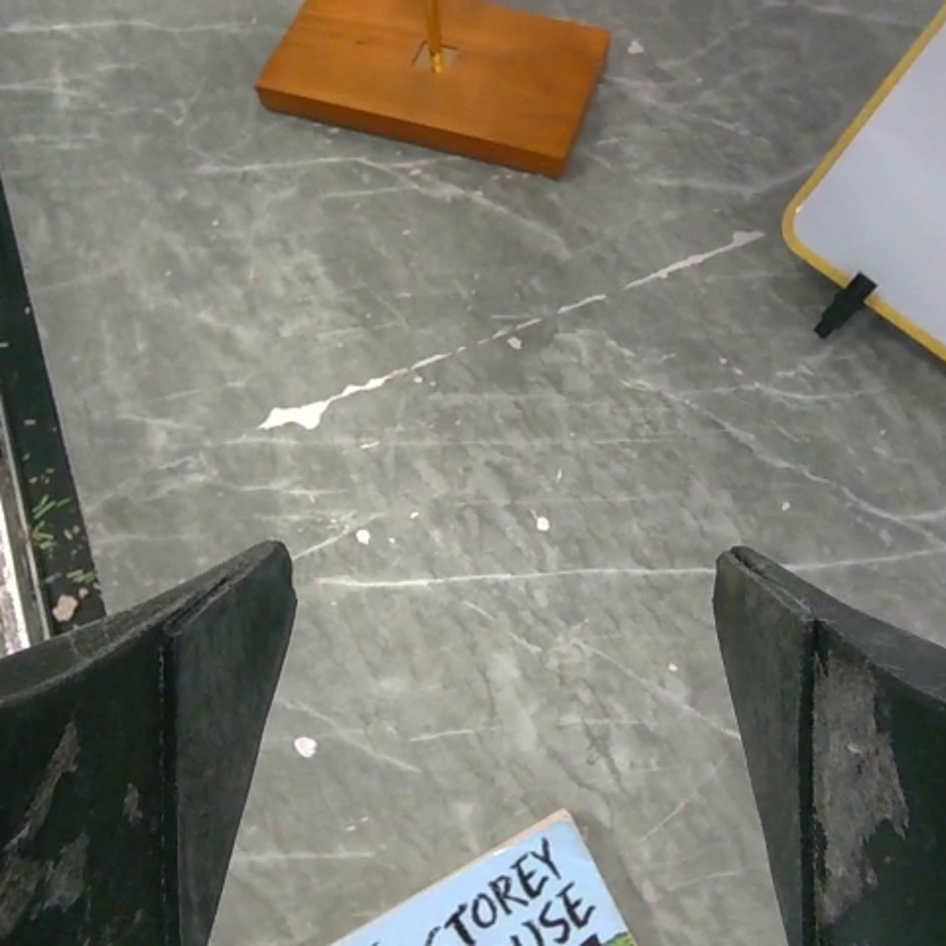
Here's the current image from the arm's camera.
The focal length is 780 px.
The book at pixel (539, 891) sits 23.6 centimeters from the gripper's fingertips.
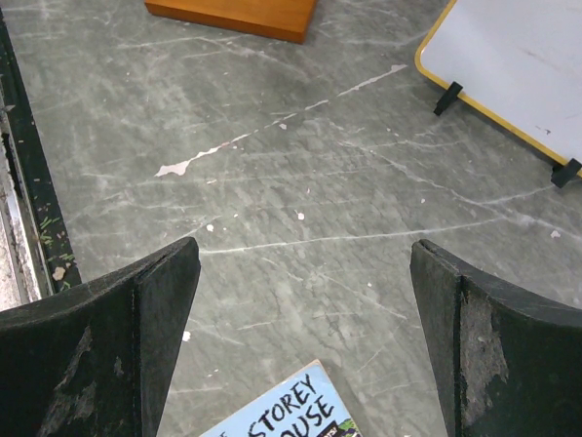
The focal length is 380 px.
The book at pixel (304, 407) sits 22.5 centimeters from the gripper's fingertips.
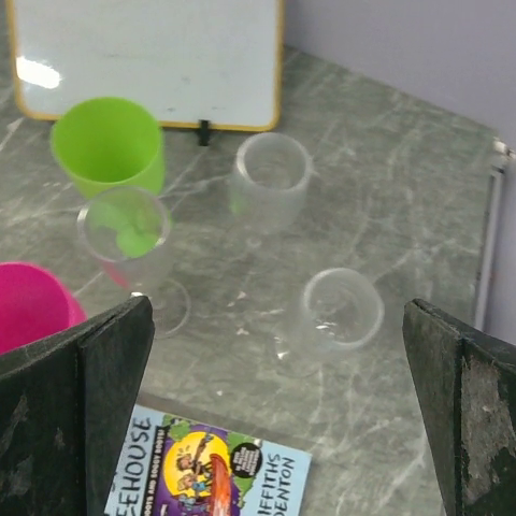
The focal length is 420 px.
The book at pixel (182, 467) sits 31.2 centimeters from the gripper's fingertips.
